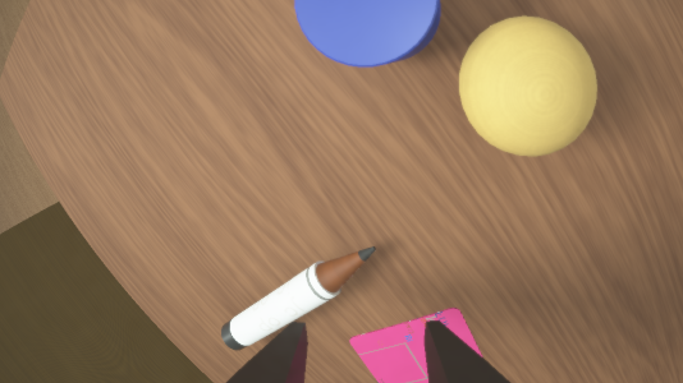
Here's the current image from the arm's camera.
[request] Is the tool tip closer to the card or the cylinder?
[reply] Nearer: the card
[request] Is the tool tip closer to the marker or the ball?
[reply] Nearer: the marker
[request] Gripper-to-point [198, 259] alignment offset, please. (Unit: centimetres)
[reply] Shift 8.0 cm to the left and 0.0 cm up.
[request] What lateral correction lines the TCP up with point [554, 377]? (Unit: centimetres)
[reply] Estimate: 9.2 cm to the right.
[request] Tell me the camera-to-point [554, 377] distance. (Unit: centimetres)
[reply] I'd estimate 16.0 cm.
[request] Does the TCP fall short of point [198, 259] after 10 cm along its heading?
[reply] No
